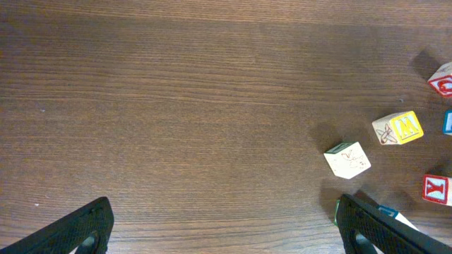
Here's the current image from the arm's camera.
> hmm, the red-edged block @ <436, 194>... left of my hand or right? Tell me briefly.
Right!
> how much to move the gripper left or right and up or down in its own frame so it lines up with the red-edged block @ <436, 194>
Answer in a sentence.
The gripper should go 24.2cm right and 11.1cm down.
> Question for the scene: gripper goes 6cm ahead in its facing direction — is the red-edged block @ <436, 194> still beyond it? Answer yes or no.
Yes.
